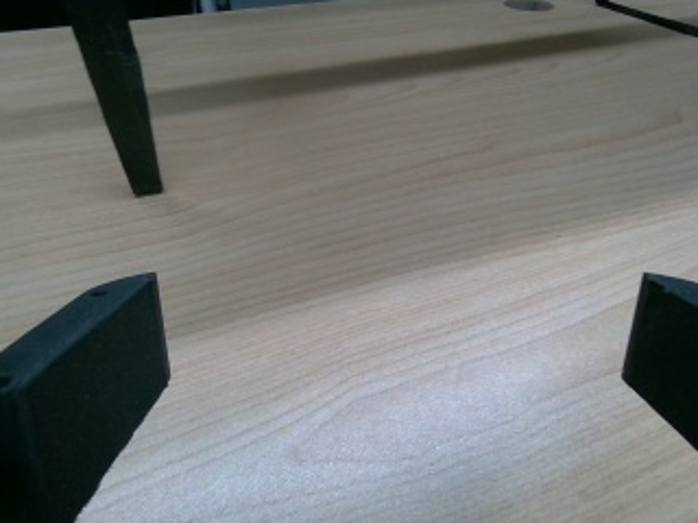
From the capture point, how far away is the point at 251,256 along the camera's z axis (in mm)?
149

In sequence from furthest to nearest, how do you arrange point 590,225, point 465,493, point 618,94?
point 618,94
point 590,225
point 465,493

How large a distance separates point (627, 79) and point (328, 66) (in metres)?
0.171

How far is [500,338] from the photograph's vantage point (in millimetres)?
126

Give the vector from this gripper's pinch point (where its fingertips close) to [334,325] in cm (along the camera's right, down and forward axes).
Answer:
(-1.3, 1.0, 1.5)

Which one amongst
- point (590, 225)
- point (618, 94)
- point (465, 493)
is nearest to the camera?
point (465, 493)

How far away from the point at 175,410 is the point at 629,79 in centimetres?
29.2

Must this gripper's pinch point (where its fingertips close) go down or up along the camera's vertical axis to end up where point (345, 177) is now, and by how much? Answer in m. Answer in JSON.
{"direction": "up", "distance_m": 0.040}

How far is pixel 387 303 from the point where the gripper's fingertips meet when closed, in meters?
0.021

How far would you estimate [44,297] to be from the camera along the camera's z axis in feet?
0.441

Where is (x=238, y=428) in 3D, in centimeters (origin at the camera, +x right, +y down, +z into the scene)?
(-2.5, 3.7, 10.5)

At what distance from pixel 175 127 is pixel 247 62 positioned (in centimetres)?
9.0

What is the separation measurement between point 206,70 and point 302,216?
0.503 feet

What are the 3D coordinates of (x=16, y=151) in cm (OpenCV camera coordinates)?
(-14.0, -4.7, 19.8)

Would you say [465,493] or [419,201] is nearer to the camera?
[465,493]

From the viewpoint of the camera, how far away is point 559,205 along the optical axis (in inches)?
6.78

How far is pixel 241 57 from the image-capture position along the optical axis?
286mm

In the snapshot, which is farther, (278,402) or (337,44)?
(337,44)

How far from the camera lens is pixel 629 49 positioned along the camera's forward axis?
30.9 cm

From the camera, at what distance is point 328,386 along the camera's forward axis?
11.4cm

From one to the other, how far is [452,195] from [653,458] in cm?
10.5

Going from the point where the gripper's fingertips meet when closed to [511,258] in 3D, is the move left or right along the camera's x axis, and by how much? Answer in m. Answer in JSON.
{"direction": "right", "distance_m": 0.042}

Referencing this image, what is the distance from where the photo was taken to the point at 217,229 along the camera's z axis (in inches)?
6.27

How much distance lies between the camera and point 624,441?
0.104 metres

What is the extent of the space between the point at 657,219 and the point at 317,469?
148mm

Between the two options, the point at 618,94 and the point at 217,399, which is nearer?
the point at 217,399

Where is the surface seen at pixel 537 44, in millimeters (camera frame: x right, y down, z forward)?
(125, -144, 312)
